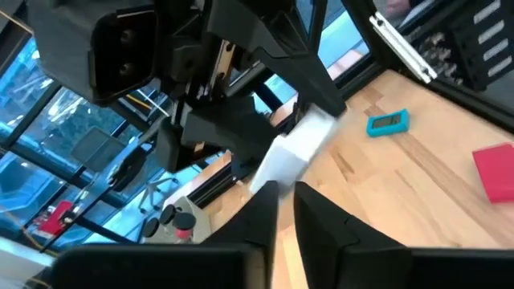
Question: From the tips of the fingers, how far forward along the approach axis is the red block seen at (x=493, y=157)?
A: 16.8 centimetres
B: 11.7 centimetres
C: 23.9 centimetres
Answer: A

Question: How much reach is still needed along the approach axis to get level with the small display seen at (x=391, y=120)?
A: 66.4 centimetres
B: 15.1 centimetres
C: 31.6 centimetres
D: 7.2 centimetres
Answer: C

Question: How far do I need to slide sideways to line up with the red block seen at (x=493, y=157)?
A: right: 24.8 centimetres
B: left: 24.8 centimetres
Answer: A

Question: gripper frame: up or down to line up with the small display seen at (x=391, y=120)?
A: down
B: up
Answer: A

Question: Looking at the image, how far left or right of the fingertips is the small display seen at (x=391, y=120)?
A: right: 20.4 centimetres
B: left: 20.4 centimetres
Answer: A

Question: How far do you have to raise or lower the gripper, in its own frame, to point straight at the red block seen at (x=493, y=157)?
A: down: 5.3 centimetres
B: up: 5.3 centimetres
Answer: A

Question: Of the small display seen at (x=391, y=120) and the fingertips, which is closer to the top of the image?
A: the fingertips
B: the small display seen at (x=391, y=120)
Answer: B

